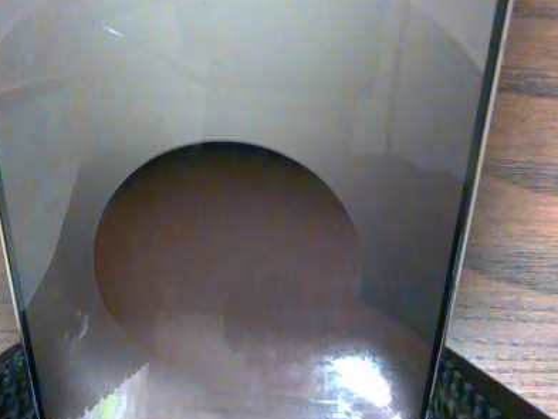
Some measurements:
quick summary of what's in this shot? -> A close-up of a shiny, flat-faced grey object with a dark brownish round area on it, over a brown grained surface, with black textured pieces at the bottom corners.
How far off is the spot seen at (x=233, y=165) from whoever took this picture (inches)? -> 2.9 in
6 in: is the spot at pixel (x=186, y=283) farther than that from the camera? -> no
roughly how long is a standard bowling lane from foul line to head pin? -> It's 60 feet, or about 18.3 m.
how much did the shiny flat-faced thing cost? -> Can't tell the price from the photo.
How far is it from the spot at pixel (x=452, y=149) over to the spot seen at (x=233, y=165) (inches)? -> 1.3 in
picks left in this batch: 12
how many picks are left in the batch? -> There are 12 picks left in the batch.
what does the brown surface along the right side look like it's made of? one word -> Wood
